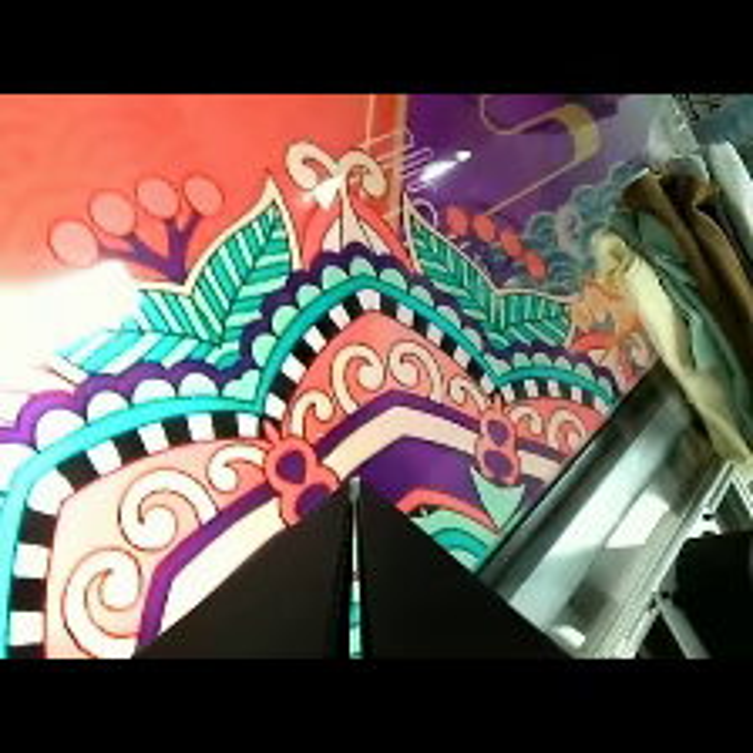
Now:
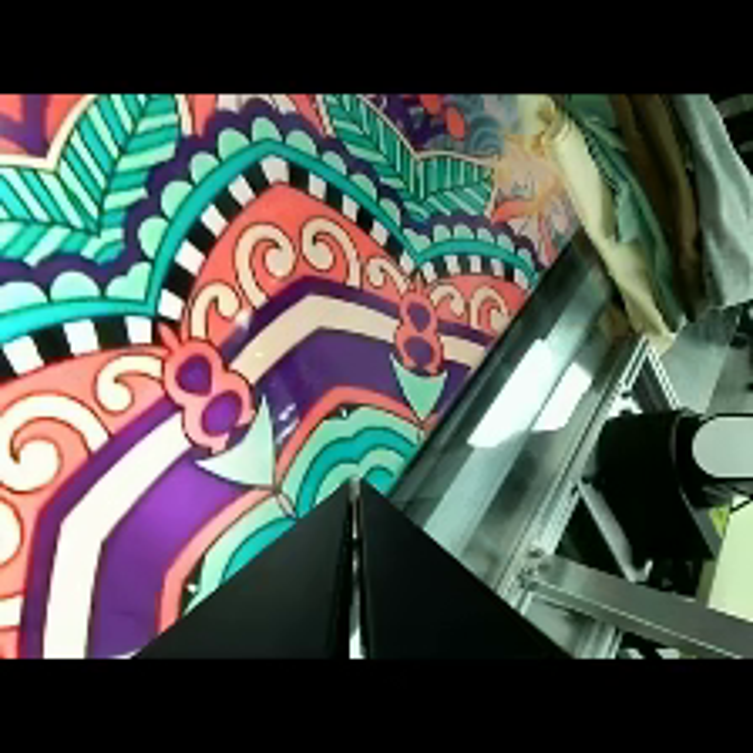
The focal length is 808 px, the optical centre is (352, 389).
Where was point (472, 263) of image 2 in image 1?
[549, 388]
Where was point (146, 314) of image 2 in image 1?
[254, 412]
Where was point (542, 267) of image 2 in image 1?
[620, 394]
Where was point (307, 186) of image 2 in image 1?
[397, 314]
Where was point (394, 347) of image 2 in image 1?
[473, 458]
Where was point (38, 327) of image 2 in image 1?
[167, 416]
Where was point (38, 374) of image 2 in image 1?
[164, 454]
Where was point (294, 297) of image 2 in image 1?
[381, 407]
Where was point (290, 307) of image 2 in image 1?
[378, 416]
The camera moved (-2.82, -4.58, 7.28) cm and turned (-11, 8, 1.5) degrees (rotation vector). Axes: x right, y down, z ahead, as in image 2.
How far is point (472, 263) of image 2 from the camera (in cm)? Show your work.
Same point in image 1: (549, 388)
Lens distortion: small
With the camera's turn undone = (549, 388) rotated by (11, -8, -1.5) degrees = (433, 229)
Shift in x = 433 − 472 = -39 px
Pixels from centre = 433 − 352 = 81 px
Depth = (focal length × move right − pixels from centre × move ahead) ÷ shift = (808 × (-2.82) − 81 × 7.28) ÷ (-39) = (-2278.56 − 589.68) ÷ (-39) = -2868.24 ÷ (-39) = 73.5 cm
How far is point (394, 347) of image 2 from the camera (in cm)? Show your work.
Same point in image 1: (473, 458)
Lens distortion: small
With the camera's turn undone = (473, 458) rotated by (11, -8, -1.5) degrees = (359, 301)
Shift in y = 301 − 347 = -46 px
Pixels from centre = 301 − 389 = -88 px
Depth = (focal length × move down − pixels from centre × move ahead) ÷ shift = (808 × (-4.58) − (-88) × 7.28) ÷ (-46) = (-3700.64 − (-640.64)) ÷ (-46) = -3060 ÷ (-46) = 66.5 cm
